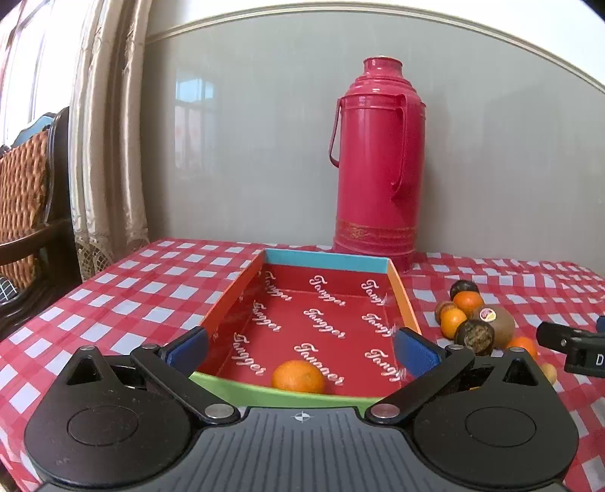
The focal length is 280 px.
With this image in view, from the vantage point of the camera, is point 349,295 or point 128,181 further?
point 128,181

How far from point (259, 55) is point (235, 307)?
0.539 meters

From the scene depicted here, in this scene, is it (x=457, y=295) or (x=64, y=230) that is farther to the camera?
(x=64, y=230)

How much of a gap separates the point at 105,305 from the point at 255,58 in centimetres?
55.9

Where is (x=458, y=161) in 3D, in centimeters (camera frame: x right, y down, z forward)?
(33.0, -21.1, 50.5)

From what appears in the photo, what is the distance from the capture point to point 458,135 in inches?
19.12

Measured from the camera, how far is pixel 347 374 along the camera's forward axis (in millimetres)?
235

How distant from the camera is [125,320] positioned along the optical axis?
0.955 feet

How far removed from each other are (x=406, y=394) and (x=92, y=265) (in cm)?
71.2

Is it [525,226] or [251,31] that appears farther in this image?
[525,226]

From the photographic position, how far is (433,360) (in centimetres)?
9.9

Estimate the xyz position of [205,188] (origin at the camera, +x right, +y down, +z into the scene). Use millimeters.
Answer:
(-223, -169, 612)

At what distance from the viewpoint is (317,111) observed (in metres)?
0.521

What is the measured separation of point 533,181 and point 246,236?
27.61 inches

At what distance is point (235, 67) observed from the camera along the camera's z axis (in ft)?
1.663

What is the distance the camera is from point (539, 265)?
48.8cm

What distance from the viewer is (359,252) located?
1.467 ft

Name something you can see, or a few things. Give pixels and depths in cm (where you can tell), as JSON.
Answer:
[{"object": "tangerine", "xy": [299, 376], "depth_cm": 18.8}, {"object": "tall red thermos", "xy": [376, 163], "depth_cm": 39.1}, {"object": "red cardboard box", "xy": [407, 303], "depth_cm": 24.4}, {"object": "wooden chair", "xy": [34, 197]}]
